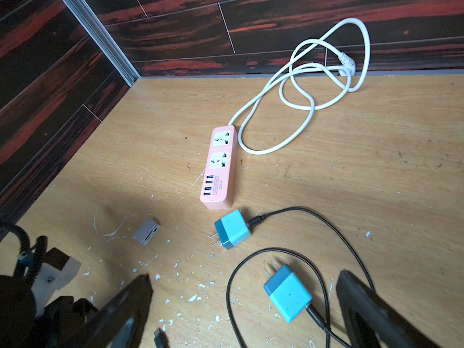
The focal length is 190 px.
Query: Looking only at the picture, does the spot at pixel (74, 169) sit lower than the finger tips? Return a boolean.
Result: False.
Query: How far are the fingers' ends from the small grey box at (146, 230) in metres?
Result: 0.313 meters.
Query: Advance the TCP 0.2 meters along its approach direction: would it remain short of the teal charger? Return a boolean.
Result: False
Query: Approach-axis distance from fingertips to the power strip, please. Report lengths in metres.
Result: 0.253 meters.
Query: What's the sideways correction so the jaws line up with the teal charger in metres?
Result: Right: 0.056 meters.
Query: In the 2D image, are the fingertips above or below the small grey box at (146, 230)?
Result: Below.
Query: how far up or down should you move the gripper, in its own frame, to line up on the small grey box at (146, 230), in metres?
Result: Down: 0.159 meters.
